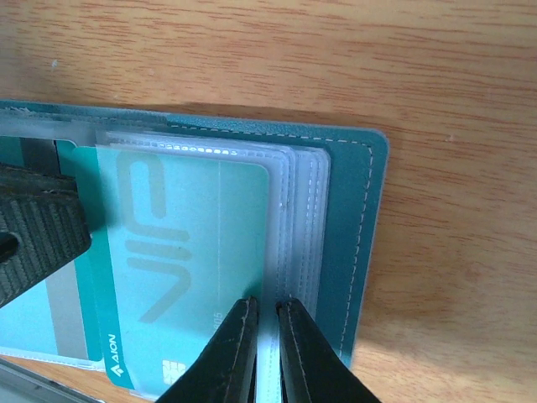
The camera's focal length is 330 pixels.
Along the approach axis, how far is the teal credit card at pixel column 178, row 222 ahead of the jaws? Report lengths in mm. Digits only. 7
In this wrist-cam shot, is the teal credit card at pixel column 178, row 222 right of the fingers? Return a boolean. False
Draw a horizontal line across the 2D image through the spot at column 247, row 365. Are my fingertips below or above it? Above
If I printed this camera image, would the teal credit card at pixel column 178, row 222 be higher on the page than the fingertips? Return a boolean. True
